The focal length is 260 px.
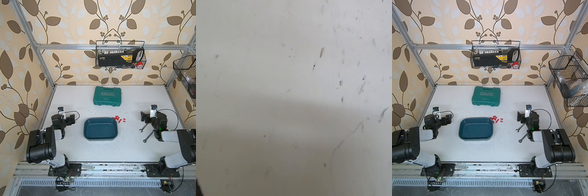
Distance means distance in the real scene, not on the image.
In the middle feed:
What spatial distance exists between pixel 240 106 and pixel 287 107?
27 mm

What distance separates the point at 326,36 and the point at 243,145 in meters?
0.085

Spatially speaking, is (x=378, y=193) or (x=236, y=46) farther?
(x=236, y=46)

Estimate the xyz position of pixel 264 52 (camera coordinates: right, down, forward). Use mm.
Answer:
(-18, -28, 167)

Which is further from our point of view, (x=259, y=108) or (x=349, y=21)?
(x=349, y=21)

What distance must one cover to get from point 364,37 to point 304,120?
0.238 ft

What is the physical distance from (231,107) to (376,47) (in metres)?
0.103

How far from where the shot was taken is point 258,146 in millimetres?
148

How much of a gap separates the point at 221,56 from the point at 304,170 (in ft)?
0.263

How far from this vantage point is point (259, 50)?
16.7cm

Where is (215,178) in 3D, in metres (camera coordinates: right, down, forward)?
(-0.038, 0.035, 0.141)

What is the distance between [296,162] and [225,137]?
0.132 ft

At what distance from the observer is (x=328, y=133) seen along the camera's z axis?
153 mm

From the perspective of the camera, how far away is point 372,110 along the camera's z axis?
0.160 meters

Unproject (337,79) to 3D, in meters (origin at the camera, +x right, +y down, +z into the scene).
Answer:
(0.028, -0.012, 0.165)

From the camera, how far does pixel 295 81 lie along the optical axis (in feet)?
0.532

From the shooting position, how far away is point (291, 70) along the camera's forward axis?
16.4 cm

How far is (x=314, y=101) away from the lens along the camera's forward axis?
0.521 ft

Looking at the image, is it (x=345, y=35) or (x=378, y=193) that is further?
(x=345, y=35)

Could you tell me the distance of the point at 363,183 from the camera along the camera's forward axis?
0.146m

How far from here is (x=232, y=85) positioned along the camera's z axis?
0.518 feet
